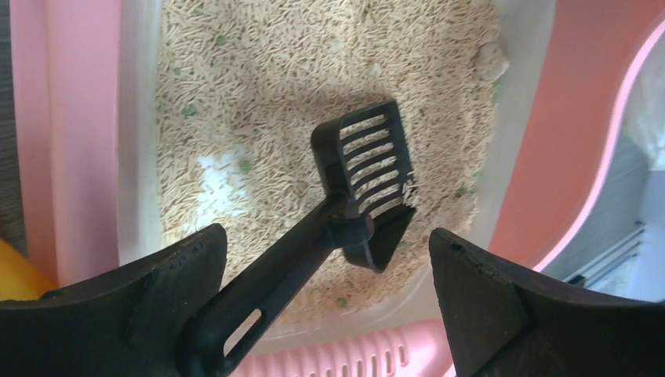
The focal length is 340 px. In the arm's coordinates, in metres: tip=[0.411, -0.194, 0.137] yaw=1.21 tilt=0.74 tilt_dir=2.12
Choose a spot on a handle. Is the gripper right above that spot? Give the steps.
Handle: pixel (262, 290)
Where the gripper would land: (313, 220)
Offset right in the image ≈ -0.034 m
Offset up in the image ≈ -0.012 m
Image right, in the arm's axes = (cos(yaw), sin(yaw)) = (cos(1.21), sin(1.21)) = (0.353, 0.936)
Image up, in the arm's axes = (-sin(yaw), cos(yaw)) = (-0.936, 0.353)
Move = offset right * image right + offset up * image up = -0.034 * (0.353, 0.936) + (-0.012) * (-0.936, 0.353) = (-0.001, -0.036) m
Goal = tip + move = (0.411, -0.194) + (-0.001, -0.036) = (0.410, -0.230) m
Length of the move = sqrt((-0.001)^2 + (-0.036)^2) = 0.036 m
Lined up (within 0.02 m)? 0.036 >= 0.02, so no
